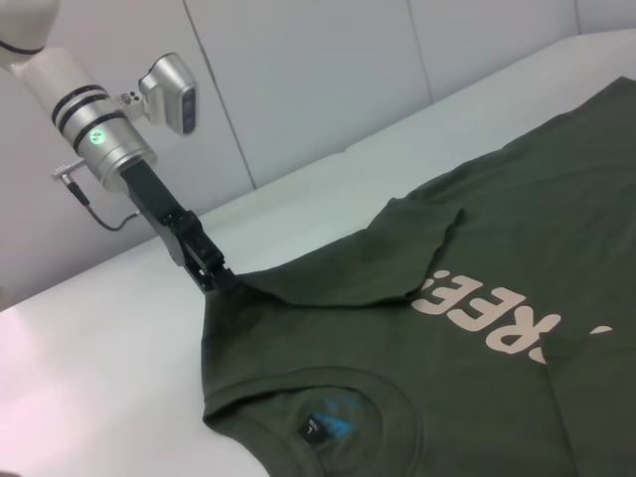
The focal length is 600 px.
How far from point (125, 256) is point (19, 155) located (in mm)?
192

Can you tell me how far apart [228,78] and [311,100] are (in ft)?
0.487

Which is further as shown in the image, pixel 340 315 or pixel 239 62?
pixel 239 62

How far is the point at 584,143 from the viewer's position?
673 millimetres

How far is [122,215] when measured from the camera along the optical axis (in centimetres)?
89.9

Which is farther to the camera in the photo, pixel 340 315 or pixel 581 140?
pixel 581 140

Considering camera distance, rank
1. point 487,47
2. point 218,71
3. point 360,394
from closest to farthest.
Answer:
point 360,394
point 218,71
point 487,47

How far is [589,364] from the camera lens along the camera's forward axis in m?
0.350

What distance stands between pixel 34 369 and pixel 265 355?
27.9 centimetres

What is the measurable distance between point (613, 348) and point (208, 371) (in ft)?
0.951

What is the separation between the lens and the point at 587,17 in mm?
1203

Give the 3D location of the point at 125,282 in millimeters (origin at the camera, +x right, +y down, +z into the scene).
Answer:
(-248, 53, 759)

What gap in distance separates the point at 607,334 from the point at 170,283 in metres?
0.486

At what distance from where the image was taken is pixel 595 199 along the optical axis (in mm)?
539

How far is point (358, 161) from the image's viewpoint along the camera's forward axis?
0.921 metres

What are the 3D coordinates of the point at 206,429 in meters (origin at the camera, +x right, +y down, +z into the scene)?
(-0.081, 0.131, 0.418)

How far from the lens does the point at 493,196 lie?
24.39 inches

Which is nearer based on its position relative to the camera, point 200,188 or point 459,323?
point 459,323

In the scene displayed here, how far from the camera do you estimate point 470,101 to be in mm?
1031

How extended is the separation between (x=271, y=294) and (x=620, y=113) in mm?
477

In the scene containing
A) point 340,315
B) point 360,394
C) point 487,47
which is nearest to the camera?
point 360,394

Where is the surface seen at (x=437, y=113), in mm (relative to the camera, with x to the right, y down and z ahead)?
(195, -216, 1032)

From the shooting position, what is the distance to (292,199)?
854 mm
